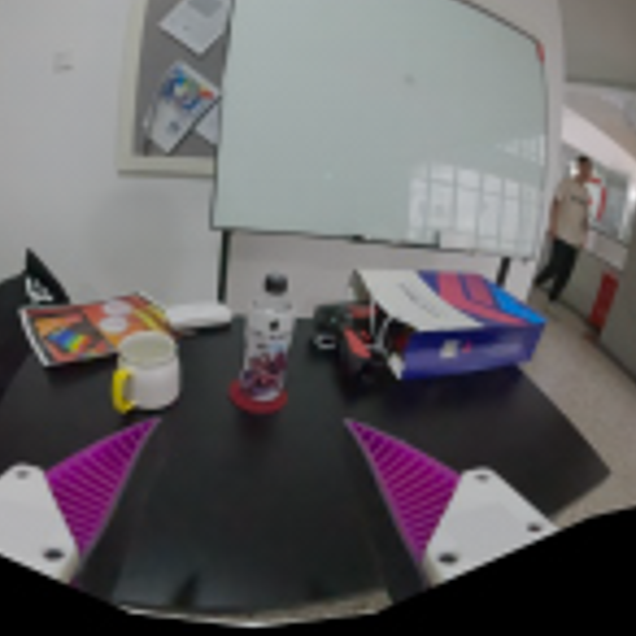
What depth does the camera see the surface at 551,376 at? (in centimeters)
242.8 centimeters

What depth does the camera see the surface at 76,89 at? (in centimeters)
100.1 centimeters

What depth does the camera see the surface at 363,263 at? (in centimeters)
160.6 centimeters

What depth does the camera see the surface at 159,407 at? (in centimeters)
49.4 centimeters

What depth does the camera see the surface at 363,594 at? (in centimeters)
31.0 centimeters

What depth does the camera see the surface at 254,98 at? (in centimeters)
87.3 centimeters

